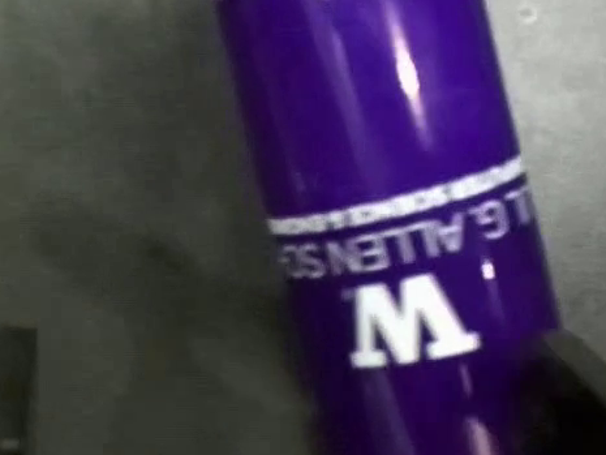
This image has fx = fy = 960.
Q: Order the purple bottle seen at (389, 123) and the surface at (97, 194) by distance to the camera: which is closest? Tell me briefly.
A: the purple bottle seen at (389, 123)
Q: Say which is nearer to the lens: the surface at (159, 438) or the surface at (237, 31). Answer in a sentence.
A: The surface at (237, 31) is closer.
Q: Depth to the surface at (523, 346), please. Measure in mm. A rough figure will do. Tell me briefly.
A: 175 millimeters, roughly.
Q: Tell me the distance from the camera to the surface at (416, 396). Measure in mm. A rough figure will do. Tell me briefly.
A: 173 millimeters, roughly.
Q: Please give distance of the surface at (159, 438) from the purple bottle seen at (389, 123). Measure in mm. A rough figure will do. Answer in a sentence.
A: I'd say 92 millimeters.
